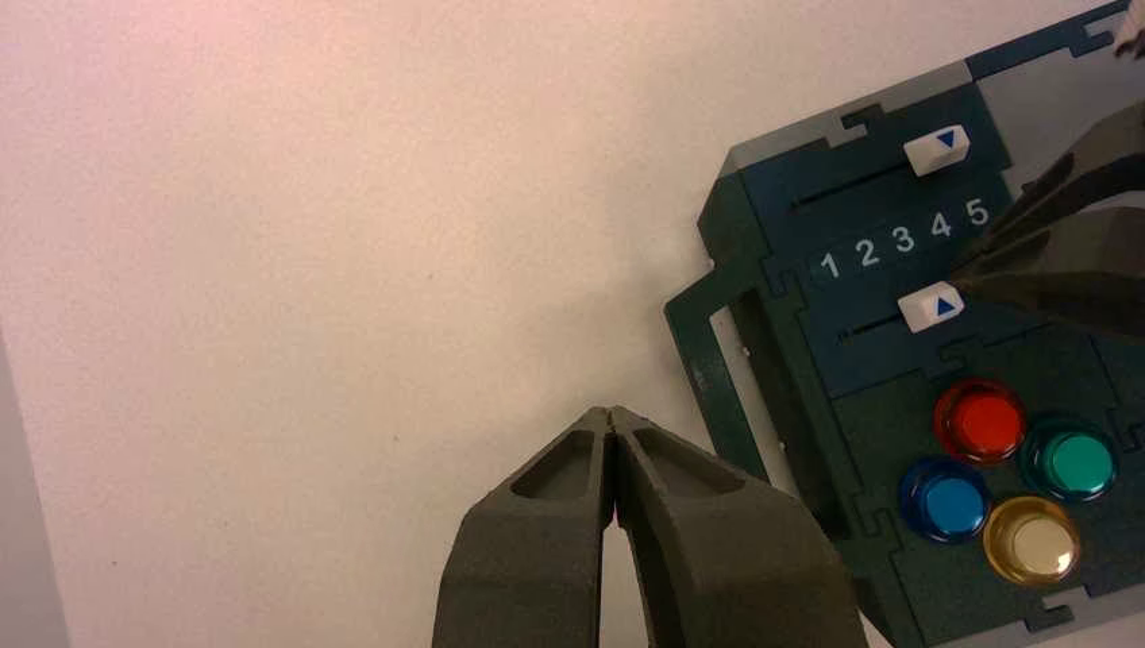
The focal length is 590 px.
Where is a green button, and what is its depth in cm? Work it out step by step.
Position in the image: (1079, 466)
Endpoints: (1049, 465), (1113, 465)
Span in pixels = 1113 - 1049 = 64 px
True span ~ 2.2 cm
Depth = focal length * true span / span in pixels = 590 * 2.2 / 64 = 20.3 cm
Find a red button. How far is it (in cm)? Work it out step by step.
Position in the image: (979, 419)
Endpoints: (979, 380), (979, 462)
Span in pixels = 462 - 380 = 82 px
True span ~ 3.1 cm
Depth = focal length * true span / span in pixels = 590 * 3.1 / 82 = 22.3 cm
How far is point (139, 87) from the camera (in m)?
0.365
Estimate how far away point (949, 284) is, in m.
0.215
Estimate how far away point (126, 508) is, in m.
0.347
